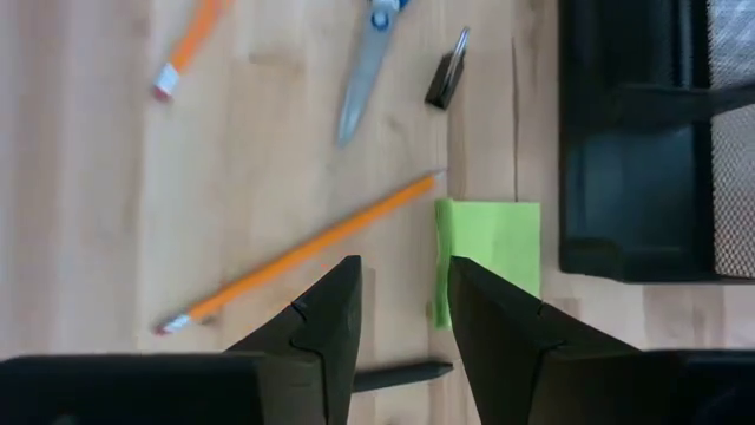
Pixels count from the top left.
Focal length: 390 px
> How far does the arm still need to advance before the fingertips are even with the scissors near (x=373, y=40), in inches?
6.2 in
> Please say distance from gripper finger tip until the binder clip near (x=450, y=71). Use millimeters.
154 mm
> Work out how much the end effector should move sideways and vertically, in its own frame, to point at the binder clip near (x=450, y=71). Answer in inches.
Right: 1.3 in / up: 2.1 in
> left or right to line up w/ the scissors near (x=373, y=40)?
Left
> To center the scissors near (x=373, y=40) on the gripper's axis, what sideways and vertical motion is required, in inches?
Left: 0.5 in / up: 2.8 in
